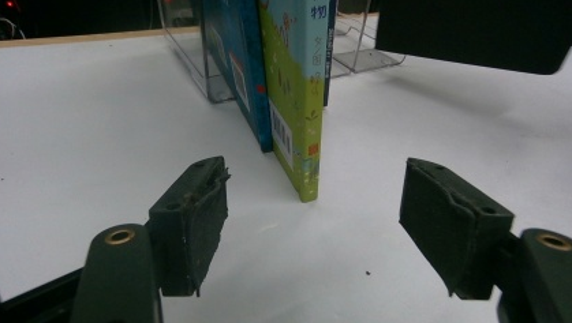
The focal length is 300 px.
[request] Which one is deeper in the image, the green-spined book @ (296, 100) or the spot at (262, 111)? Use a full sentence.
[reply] Checking the spot at (262, 111) against the green-spined book @ (296, 100), the farther from the camera turns out to be the spot at (262, 111).
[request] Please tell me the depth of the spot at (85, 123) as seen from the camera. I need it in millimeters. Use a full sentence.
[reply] The image puts the spot at (85, 123) at a depth of 219 mm.
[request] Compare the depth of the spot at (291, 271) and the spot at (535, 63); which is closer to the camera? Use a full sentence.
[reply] Of the spot at (291, 271) and the spot at (535, 63), the one in front from the camera's view is the spot at (291, 271).
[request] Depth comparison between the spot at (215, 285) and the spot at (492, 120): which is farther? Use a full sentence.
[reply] Of the spot at (215, 285) and the spot at (492, 120), the one with the larger depth is the spot at (492, 120).
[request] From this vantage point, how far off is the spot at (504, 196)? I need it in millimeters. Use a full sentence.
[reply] The z-distance from the camera to the spot at (504, 196) is 200 mm.
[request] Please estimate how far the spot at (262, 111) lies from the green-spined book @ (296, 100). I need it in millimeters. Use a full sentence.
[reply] Between the spot at (262, 111) and the green-spined book @ (296, 100), the distance is 56 mm.
